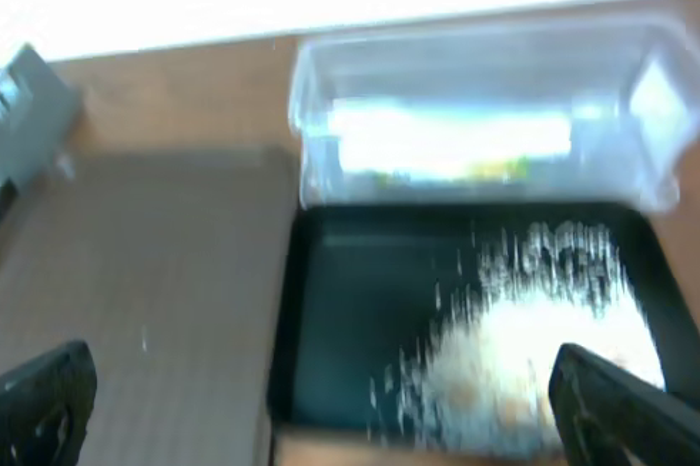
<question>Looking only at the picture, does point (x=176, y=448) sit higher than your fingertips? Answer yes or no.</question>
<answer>No.</answer>
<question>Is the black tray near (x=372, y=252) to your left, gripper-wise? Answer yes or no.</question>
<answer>No.</answer>
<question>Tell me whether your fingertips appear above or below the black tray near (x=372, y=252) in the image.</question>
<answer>Below.</answer>
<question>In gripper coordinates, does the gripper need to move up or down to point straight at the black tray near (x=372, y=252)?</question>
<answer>Down.</answer>
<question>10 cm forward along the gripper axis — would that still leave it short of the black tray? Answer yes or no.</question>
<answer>Yes.</answer>
